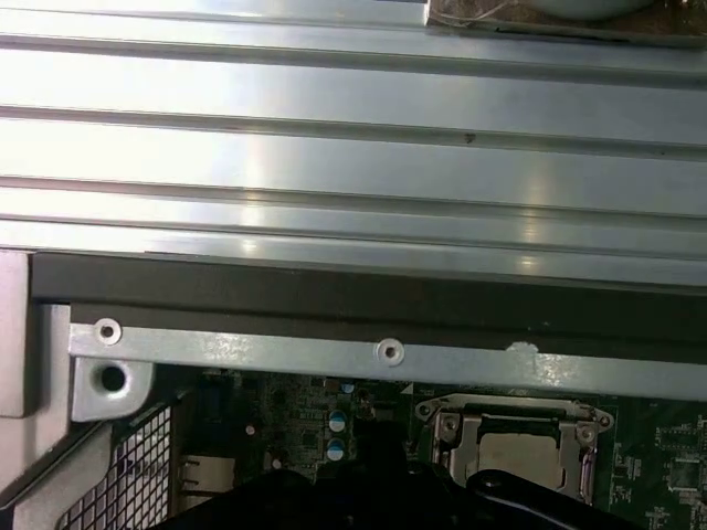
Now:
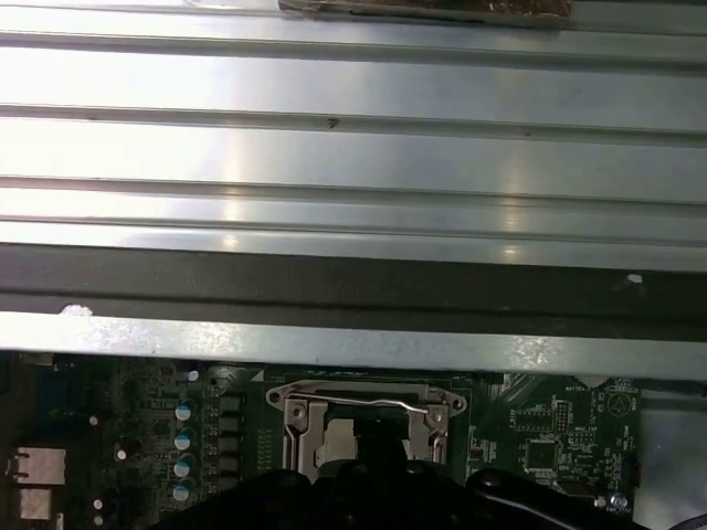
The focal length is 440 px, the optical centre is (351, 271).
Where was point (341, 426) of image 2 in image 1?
[494, 441]
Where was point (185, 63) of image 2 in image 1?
[329, 76]
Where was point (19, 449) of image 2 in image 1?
[189, 457]
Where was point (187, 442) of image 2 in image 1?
[340, 453]
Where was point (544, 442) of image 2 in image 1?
[688, 461]
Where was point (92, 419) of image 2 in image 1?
[248, 428]
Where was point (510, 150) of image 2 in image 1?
[647, 169]
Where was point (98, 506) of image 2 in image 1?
hidden
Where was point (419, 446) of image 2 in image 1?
[569, 461]
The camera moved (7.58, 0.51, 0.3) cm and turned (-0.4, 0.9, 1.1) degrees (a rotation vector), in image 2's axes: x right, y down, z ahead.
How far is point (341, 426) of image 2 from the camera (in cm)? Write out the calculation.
Match in image 1: (494, 441)
Lens distortion: small
Corrected for the turn = (494, 441) rotated by (0.4, -0.9, -1.1) degrees = (489, 434)
Shift in x = 489 - 341 = 148 px
Pixels from centre = 489 - 351 = 138 px
Depth = (focal length · move right - pixels from centre · move ahead) / shift = (440 · 7.58 - 138 · 0.3) / 148 = (3335.2 - 41.4) / 148 = 3293.8 / 148 = 22.3 cm
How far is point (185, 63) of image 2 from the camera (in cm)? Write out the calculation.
Match in image 1: (329, 76)
Lens distortion: small
Corrected for the turn = (329, 76) rotated by (0.4, -0.9, -1.1) degrees = (318, 73)
Shift in x = 318 - 185 = 133 px
Pixels from centre = 318 - 351 = -33 px
Depth = (focal length · move right - pixels from centre · move ahead) / shift = (440 · 7.58 - (-33) · 0.3) / 133 = (3335.2 - (-9.9)) / 133 = 3345.1 / 133 = 25.2 cm
